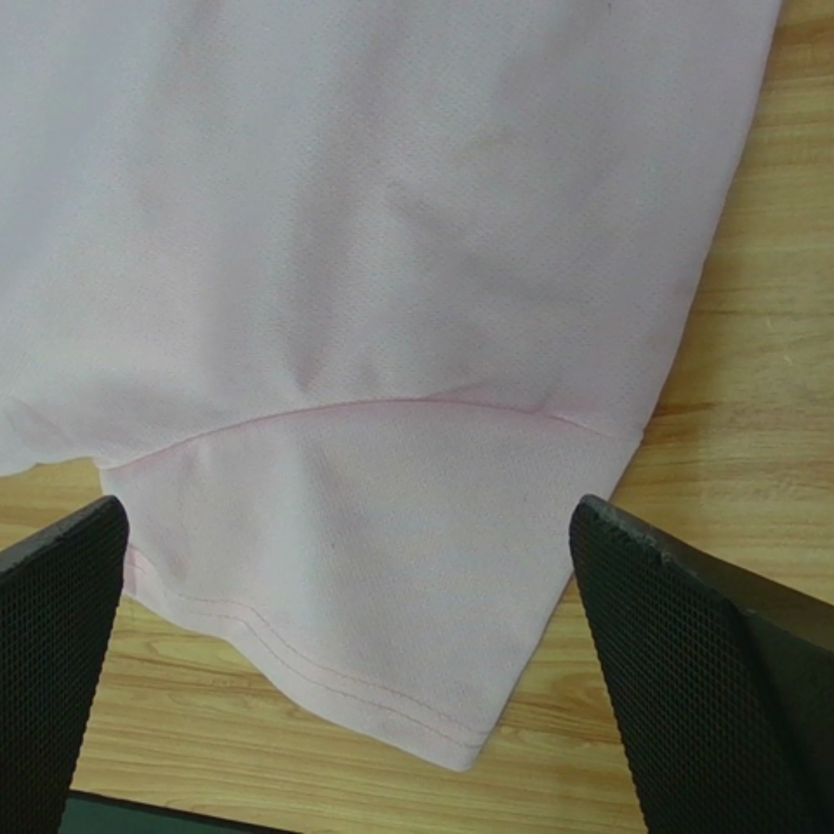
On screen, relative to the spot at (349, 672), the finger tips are higher.
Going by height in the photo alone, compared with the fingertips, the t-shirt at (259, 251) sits higher.
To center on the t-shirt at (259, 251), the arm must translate left.
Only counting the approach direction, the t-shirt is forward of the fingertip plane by 10.7 cm.
